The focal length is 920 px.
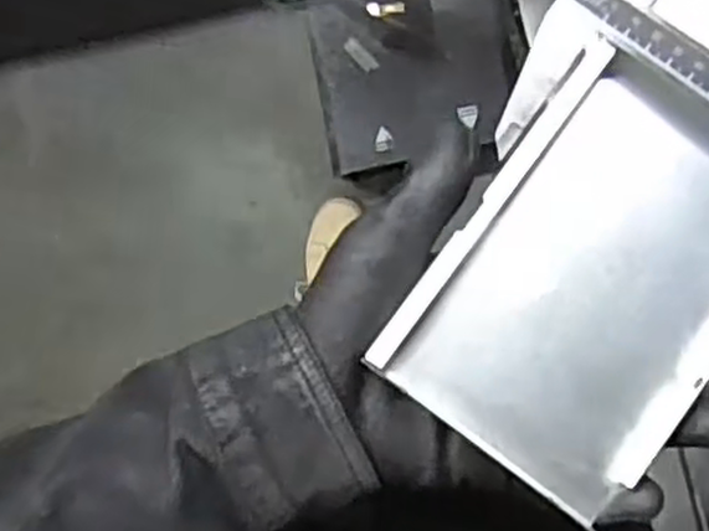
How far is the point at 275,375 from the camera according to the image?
361 millimetres

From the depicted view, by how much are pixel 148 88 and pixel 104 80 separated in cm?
7.7

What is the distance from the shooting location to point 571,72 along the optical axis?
1.164ft

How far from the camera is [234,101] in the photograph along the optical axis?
1459 millimetres

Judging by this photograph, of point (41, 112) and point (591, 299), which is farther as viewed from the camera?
point (41, 112)

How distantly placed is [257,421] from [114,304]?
3.796ft

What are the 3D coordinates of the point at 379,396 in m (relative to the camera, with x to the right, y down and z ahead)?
(0.010, 0.050, 0.366)

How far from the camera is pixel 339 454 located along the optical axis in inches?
14.40

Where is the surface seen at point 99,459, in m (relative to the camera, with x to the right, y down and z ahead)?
(-0.096, 0.072, 0.361)

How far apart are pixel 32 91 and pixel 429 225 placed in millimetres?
1285

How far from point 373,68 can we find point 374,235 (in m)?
0.978

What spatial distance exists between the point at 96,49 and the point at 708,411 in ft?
4.171

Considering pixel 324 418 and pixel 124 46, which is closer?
pixel 324 418

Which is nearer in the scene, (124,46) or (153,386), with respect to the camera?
(153,386)

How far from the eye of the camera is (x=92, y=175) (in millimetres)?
1464

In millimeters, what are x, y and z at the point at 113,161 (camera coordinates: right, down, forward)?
(-376, -166, 1452)

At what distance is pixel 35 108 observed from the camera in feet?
4.901

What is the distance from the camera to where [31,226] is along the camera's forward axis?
1517 mm

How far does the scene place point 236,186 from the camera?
1494 millimetres

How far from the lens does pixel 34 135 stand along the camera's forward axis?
1.496m

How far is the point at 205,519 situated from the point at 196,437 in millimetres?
30
